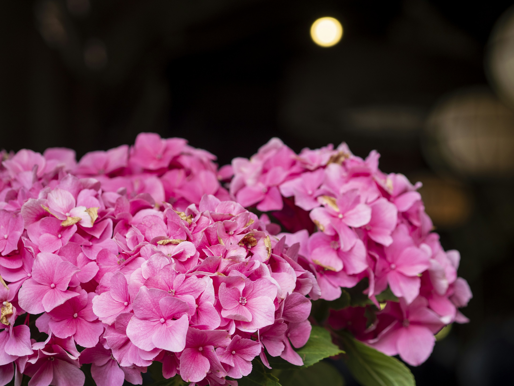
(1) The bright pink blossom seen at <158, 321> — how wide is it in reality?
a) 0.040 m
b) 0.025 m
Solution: a) 0.040 m
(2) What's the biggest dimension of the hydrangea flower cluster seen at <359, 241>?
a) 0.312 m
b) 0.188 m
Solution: b) 0.188 m
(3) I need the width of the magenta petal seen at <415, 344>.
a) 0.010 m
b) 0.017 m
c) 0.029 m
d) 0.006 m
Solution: c) 0.029 m
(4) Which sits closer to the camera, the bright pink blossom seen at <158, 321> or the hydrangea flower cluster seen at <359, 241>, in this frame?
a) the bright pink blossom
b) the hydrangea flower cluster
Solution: a) the bright pink blossom
